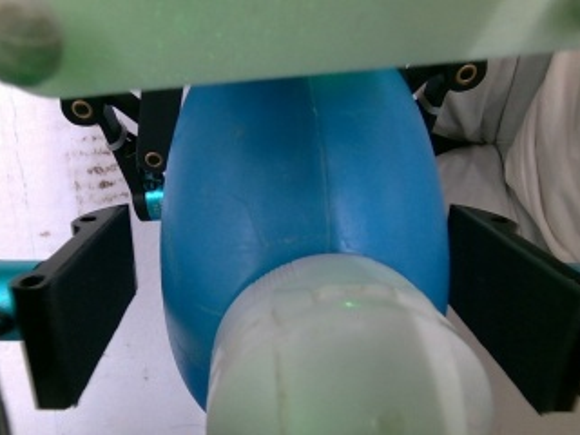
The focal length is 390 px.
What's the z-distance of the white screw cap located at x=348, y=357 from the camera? About 4.8 centimetres.
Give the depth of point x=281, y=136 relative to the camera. About 6.6 centimetres.
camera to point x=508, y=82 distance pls About 42.8 centimetres.
